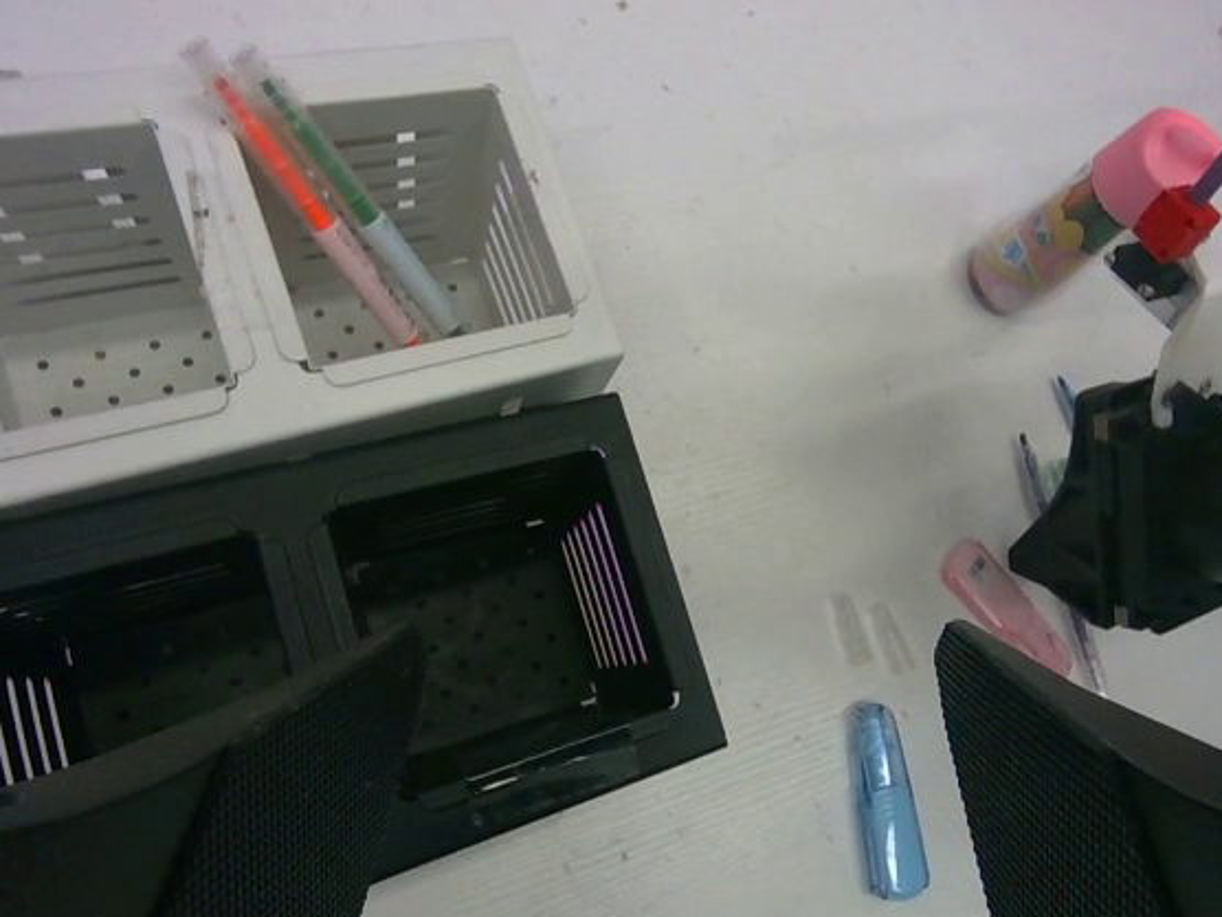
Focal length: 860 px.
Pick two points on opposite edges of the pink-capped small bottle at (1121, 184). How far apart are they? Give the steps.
Real size: about 13.1 cm
Opposite edges: (975, 296), (1202, 123)
Size in pixels = sqrt((1202 - 975)^2 + (296 - 123)^2) = 285 px
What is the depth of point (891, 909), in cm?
38.5
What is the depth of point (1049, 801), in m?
0.105
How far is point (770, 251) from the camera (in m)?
0.428
